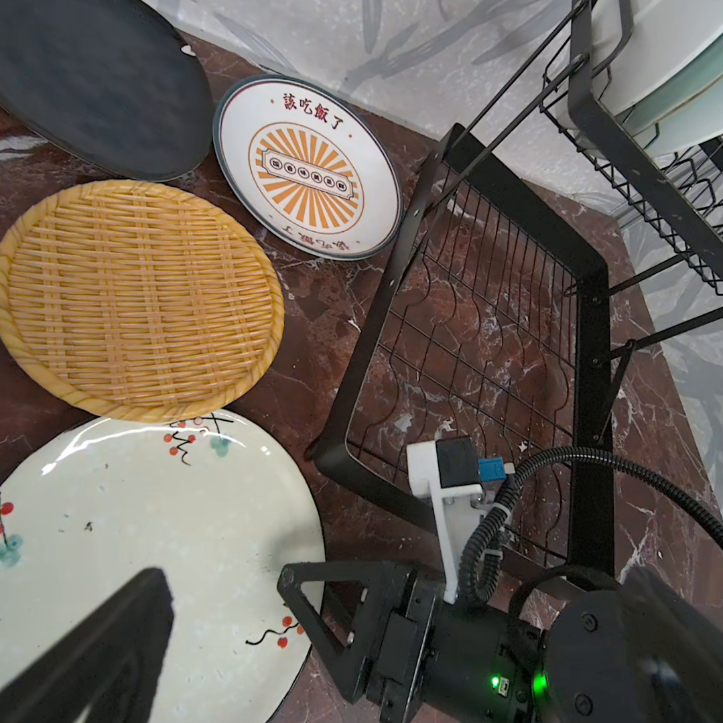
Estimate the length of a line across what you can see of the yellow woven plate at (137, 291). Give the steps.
Physical span ≈ 17.0 cm
Opposite edges: (123, 419), (150, 184)
Apparent span = sqrt((150 - 123)^2 + (419 - 184)^2) = 237 px
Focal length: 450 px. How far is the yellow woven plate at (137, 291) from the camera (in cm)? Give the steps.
Distance from the camera = focal length * physical span / apparent span = 450 * 17.0 / 237 = 32.3 cm
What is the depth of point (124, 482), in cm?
27.8
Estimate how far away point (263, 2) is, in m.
0.47
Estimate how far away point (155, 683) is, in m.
0.09
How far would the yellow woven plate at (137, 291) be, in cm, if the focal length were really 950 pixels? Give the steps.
Distance from the camera = focal length * physical span / apparent span = 950 * 17.0 / 237 = 68.1 cm
